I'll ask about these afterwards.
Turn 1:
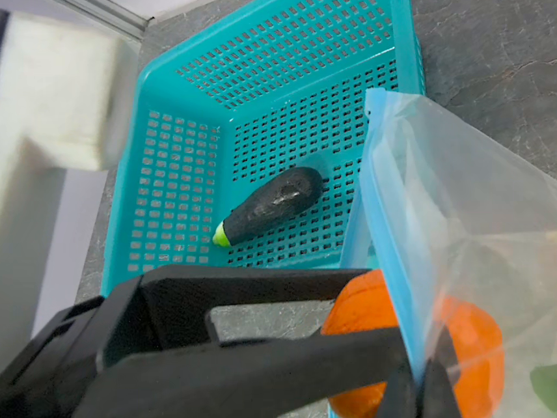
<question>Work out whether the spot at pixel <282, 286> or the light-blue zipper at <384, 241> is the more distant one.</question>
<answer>the spot at pixel <282, 286></answer>
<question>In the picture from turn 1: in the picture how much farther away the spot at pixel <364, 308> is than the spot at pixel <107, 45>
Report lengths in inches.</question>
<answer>1.1 in</answer>
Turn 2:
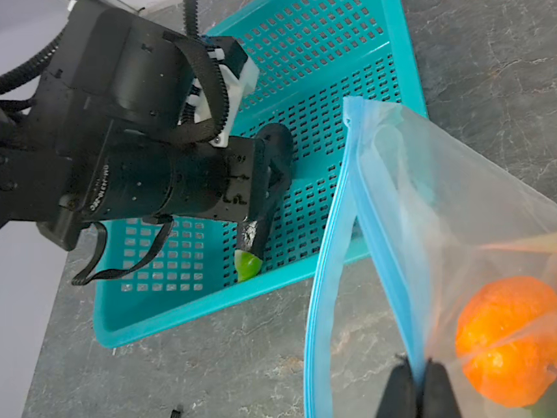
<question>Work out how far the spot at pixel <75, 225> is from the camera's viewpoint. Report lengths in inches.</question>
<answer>11.6 in</answer>
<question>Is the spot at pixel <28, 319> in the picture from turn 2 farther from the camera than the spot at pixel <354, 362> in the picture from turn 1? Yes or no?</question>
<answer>yes</answer>
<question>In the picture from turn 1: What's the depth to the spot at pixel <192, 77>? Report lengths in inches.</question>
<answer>21.1 in</answer>
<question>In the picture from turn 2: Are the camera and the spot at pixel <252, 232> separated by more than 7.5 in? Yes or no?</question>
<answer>yes</answer>
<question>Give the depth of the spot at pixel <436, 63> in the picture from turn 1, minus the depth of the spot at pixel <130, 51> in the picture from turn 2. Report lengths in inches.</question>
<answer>4.3 in</answer>
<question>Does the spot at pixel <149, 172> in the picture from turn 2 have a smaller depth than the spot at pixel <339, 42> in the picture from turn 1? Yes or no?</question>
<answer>yes</answer>
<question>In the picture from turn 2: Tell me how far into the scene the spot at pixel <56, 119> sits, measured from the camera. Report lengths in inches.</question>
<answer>10.8 in</answer>
